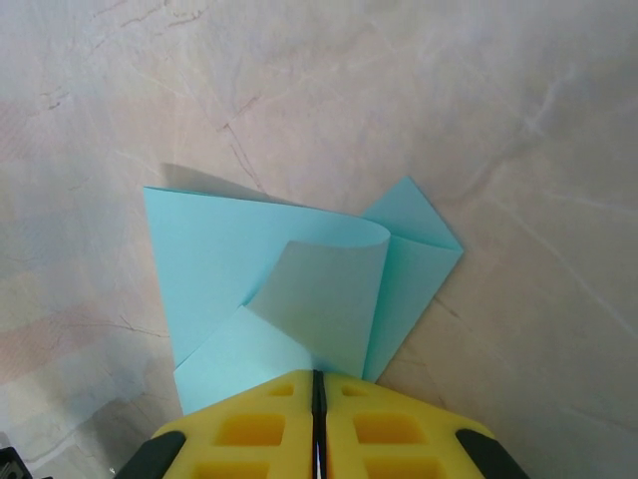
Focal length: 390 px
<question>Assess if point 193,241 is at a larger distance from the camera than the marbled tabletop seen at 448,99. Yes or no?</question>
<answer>Yes.</answer>
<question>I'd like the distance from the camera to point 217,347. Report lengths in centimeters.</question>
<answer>11.0 cm.</answer>
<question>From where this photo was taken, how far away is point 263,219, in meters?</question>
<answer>0.088 m.</answer>
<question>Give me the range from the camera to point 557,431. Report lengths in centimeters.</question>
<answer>6.5 cm.</answer>
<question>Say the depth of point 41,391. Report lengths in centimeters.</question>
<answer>23.1 cm.</answer>
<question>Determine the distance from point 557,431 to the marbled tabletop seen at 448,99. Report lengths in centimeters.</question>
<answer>5.8 cm.</answer>
